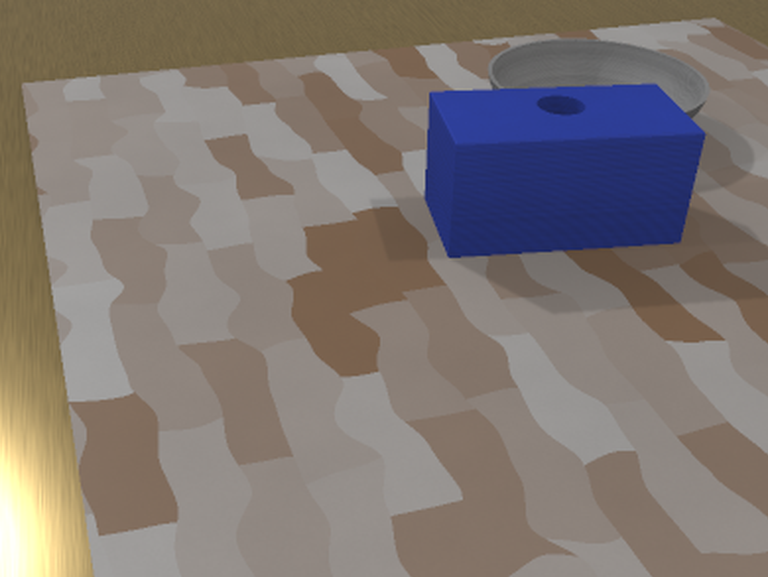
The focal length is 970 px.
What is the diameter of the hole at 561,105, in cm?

~1.4 centimeters.

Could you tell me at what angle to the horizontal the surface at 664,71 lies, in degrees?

~65°.

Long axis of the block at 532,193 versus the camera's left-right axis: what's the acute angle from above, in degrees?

~9°.

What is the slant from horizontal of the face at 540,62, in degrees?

~61°.

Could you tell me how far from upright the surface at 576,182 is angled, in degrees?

~0°.

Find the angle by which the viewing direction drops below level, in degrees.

~33°.

